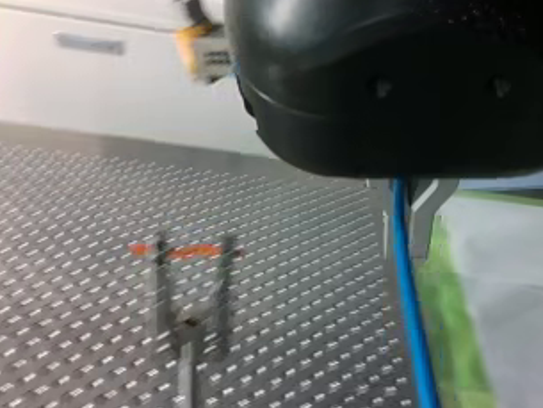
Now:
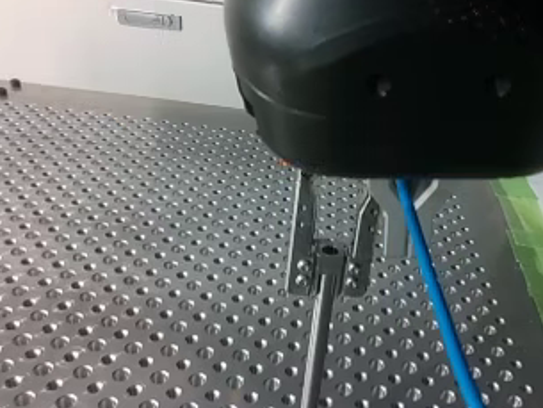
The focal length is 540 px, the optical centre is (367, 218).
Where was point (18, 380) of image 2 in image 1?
out of view
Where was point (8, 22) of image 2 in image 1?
out of view
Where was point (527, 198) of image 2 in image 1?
[439, 236]
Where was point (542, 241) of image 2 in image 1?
[446, 279]
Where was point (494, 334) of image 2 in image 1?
[384, 374]
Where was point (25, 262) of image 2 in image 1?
out of view
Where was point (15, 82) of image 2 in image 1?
out of view
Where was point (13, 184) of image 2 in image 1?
out of view
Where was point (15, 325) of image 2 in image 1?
out of view
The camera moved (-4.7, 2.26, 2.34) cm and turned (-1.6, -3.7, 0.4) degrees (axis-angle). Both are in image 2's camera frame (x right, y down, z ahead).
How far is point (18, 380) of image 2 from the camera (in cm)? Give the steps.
Same point in image 1: out of view, so can't triangulate
Estimated depth ≈ 28.1 cm
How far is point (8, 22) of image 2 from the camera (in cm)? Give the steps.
Same point in image 1: out of view, so can't triangulate
Estimated depth ≈ 100.2 cm
